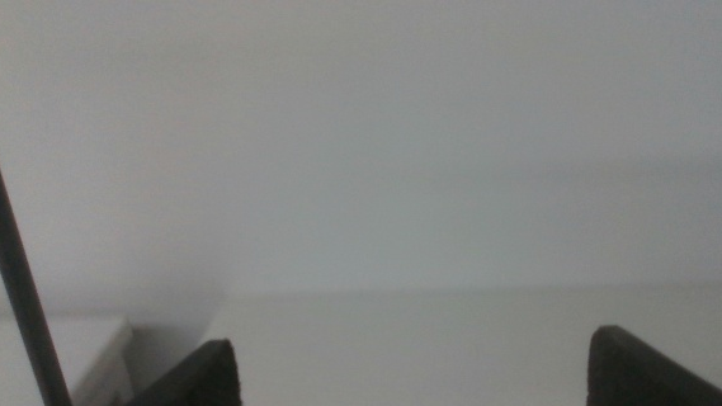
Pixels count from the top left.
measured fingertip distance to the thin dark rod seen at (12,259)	450 millimetres.
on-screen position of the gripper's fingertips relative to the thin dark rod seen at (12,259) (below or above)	Below.
